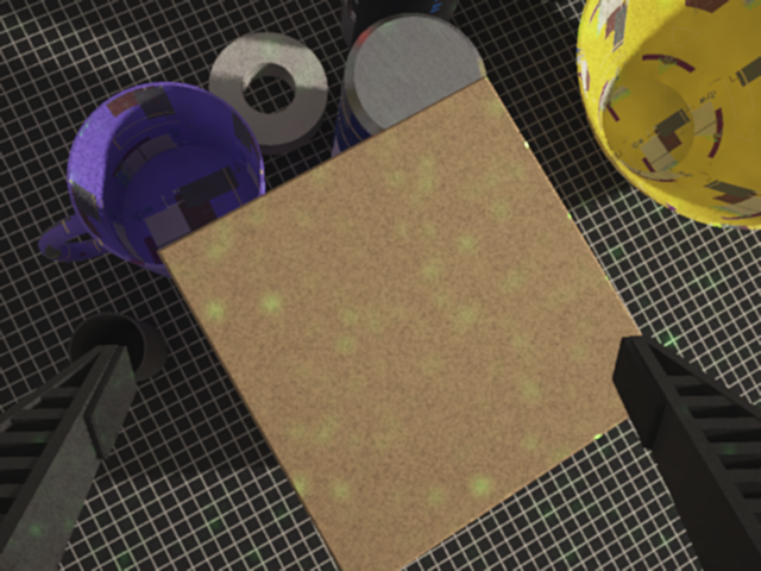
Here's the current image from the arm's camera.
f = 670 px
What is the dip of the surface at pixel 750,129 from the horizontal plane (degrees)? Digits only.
56
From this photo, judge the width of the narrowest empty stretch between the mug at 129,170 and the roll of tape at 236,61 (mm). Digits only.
8
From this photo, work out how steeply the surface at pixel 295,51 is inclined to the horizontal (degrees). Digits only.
0
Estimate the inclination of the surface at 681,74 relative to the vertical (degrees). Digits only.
35
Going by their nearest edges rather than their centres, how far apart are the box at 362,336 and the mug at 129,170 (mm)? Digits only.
22
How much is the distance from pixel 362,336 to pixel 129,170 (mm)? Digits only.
268
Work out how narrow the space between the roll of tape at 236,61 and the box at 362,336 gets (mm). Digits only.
72
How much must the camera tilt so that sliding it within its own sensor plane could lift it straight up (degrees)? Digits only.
80
